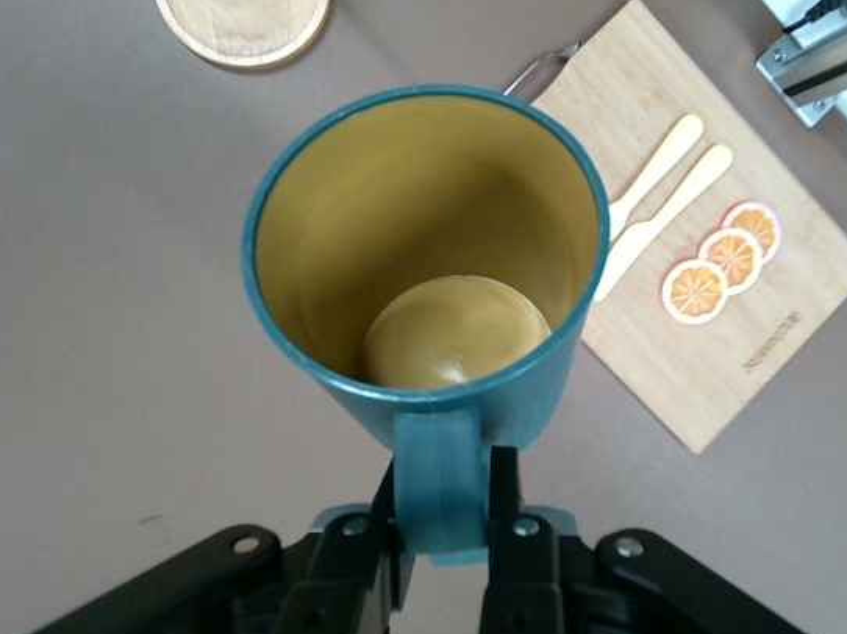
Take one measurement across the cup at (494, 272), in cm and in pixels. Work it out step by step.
True size ≈ 7.2 cm
Endpoints: (322, 384), (605, 201)
Size in the image = √((605 - 322)² + (384 - 201)²) = 337 px
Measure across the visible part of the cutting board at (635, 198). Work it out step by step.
True size ≈ 32.5 cm
Endpoints: (542, 93), (782, 363)
Size in the image = √((782 - 542)² + (363 - 93)²) = 361 px
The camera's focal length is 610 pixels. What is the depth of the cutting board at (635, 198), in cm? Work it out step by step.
Distance = focal length × true size / size in the image = 610 × 32.5 / 361 = 54.9 cm
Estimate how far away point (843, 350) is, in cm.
56.9
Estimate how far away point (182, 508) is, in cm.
49.8
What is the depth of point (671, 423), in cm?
54.1
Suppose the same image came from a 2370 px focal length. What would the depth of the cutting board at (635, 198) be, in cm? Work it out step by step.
Distance = focal length × true size / size in the image = 2370 × 32.5 / 361 = 213.4 cm
